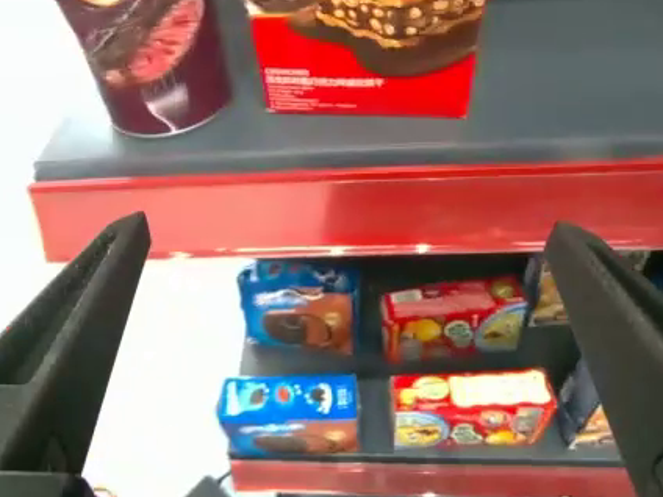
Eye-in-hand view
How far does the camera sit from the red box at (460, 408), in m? about 0.452 metres
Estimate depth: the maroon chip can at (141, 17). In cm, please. about 19.9 centimetres
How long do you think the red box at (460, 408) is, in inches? about 5.6 inches
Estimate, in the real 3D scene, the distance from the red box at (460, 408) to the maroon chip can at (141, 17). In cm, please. about 39.3 centimetres
